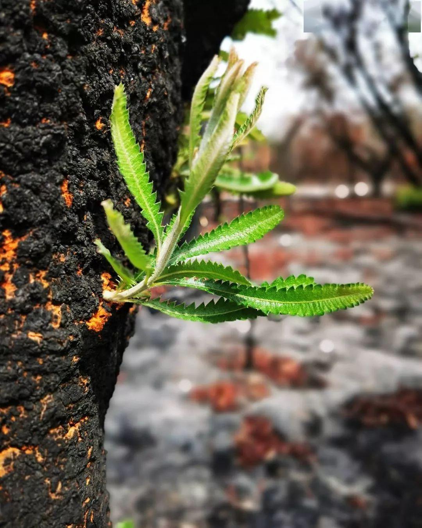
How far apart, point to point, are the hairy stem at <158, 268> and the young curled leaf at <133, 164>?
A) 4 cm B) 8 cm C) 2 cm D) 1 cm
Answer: A) 4 cm
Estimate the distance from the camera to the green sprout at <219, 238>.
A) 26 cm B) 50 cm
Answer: A) 26 cm
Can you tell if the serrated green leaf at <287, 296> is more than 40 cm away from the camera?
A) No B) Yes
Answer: A) No
